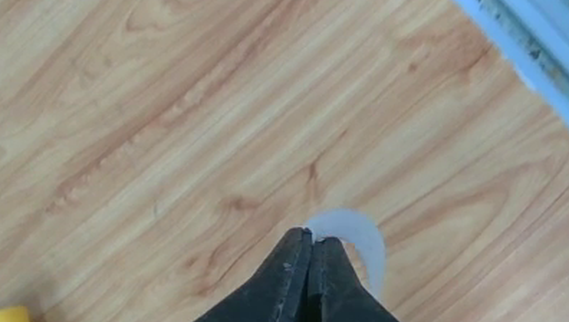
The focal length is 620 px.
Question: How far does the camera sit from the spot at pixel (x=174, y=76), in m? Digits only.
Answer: 0.320

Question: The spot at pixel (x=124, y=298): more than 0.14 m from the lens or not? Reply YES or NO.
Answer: YES.

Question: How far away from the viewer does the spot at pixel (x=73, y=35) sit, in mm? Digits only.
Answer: 342

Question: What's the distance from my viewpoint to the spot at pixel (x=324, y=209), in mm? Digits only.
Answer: 288

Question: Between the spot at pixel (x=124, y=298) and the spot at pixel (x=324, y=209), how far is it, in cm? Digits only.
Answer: 11.1

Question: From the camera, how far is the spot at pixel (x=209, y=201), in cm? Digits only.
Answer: 30.6

